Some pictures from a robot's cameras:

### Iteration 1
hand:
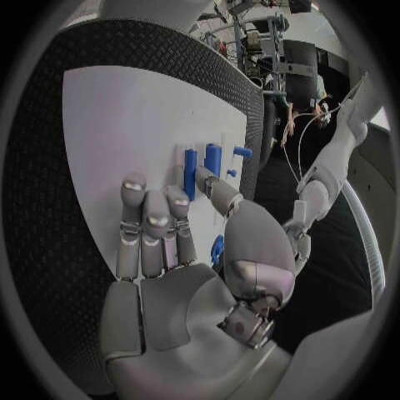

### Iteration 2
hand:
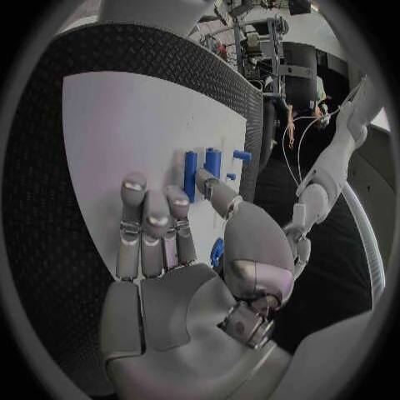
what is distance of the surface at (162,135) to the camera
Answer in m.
approximately 0.113 meters

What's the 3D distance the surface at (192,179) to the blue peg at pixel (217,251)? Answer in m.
approximately 0.239 meters

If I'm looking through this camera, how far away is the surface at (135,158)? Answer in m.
approximately 0.097 meters

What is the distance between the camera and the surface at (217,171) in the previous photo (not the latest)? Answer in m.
approximately 0.160 meters

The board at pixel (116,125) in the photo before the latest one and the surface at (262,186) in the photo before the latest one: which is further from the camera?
the surface at (262,186) in the photo before the latest one

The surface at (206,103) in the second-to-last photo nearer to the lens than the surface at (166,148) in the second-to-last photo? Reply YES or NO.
NO

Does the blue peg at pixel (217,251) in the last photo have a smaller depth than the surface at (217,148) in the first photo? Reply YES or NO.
NO

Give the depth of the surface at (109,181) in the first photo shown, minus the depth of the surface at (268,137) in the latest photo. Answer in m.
-1.055 meters

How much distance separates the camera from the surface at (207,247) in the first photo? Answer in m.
approximately 0.288 meters

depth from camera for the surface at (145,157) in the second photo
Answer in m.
approximately 0.106 meters

